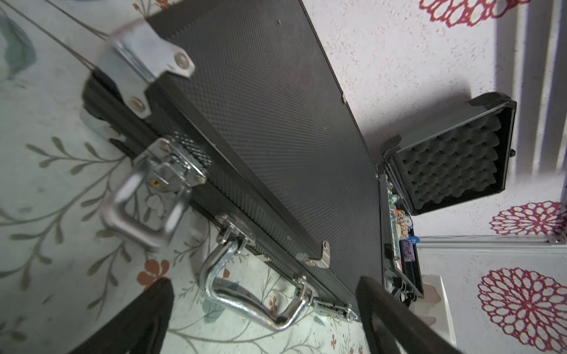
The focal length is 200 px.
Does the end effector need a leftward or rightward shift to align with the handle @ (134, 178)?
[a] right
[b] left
[b] left
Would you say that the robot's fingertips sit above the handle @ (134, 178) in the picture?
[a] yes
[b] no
[b] no
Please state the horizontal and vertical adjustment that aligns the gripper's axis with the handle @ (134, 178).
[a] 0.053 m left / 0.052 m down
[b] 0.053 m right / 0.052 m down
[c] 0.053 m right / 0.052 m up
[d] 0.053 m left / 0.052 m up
[d] 0.053 m left / 0.052 m up
